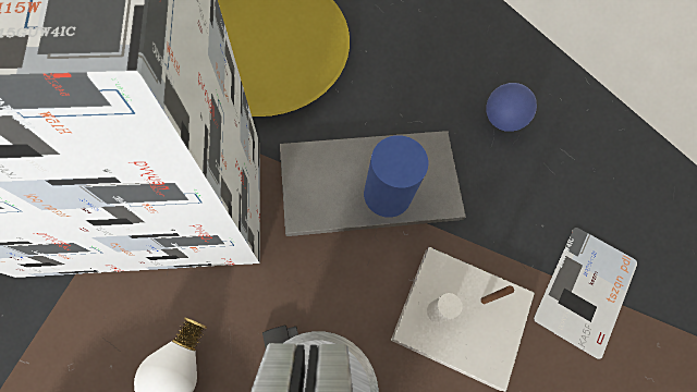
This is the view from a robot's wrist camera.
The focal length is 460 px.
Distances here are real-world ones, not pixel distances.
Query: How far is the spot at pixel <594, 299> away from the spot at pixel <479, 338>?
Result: roughly 3.9 in
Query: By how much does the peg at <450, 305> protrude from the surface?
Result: roughly 1.3 in
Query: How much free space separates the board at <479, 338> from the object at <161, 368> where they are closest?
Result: roughly 5.0 in
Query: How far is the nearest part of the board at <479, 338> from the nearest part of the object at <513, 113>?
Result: roughly 4.7 in
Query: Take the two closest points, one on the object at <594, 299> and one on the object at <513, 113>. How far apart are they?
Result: roughly 3.6 in
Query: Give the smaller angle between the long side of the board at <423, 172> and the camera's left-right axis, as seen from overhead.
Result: roughly 6°
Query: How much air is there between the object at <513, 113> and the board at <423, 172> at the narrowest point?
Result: roughly 1.4 in
